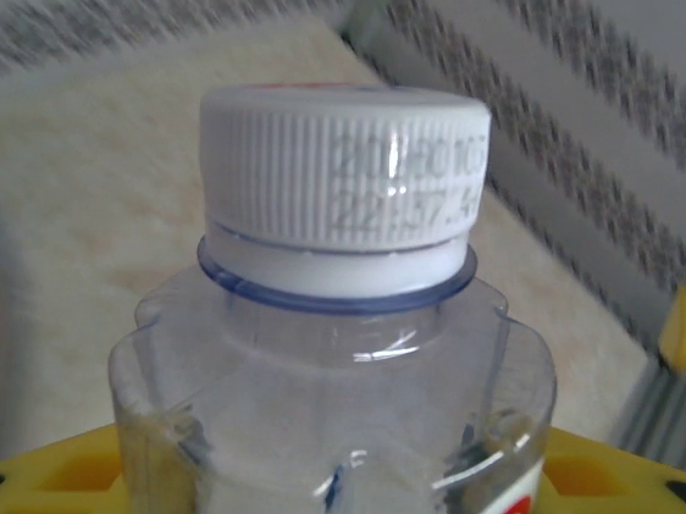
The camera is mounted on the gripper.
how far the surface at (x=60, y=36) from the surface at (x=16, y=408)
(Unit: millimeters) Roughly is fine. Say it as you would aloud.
three hundred seventy millimetres

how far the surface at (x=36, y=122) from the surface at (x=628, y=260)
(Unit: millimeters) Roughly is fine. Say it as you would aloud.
seven hundred eighty millimetres

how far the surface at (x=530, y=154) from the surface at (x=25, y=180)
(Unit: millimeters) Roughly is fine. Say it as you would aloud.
six hundred fifty-nine millimetres

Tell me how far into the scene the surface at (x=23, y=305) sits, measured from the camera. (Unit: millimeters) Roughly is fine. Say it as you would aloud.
four hundred one millimetres

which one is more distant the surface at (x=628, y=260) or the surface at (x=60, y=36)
the surface at (x=628, y=260)

